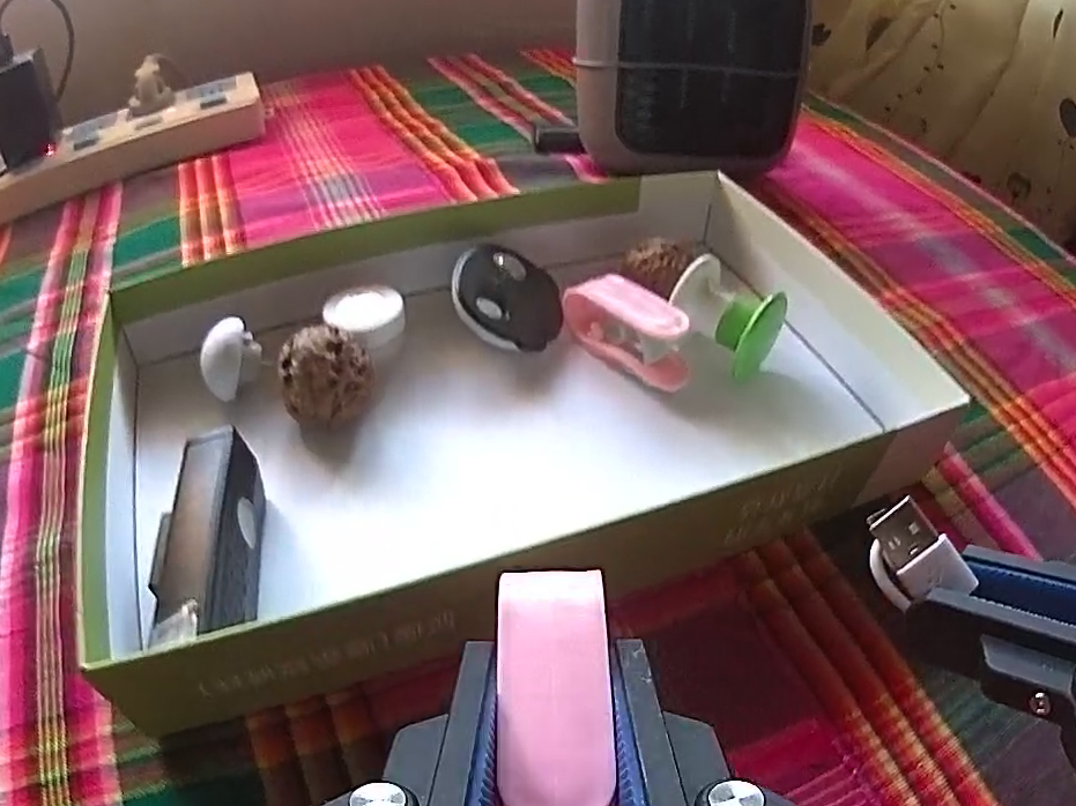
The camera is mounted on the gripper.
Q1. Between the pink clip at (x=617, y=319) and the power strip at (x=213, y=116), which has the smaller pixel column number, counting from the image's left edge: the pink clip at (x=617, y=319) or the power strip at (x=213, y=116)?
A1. the power strip

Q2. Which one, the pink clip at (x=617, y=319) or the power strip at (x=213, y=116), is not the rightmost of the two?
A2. the power strip

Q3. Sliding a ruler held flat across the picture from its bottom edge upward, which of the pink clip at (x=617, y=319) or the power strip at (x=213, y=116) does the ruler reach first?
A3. the pink clip

